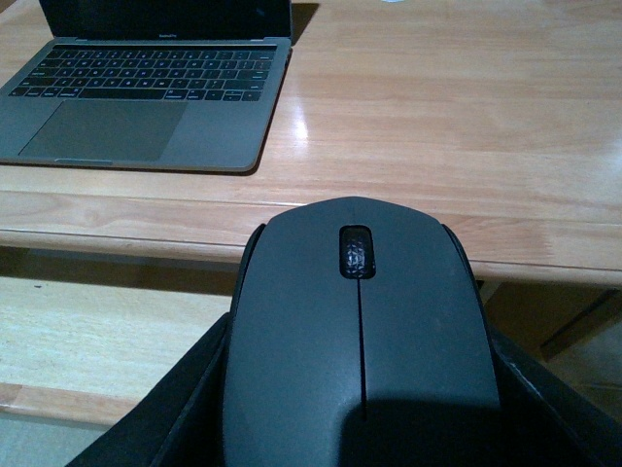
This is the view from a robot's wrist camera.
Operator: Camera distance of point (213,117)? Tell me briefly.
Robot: The camera is 35.9 centimeters from point (213,117).
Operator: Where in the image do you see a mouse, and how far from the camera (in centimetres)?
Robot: (360,331), 7.7 centimeters
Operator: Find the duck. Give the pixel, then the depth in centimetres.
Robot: The camera can't see the duck from here.
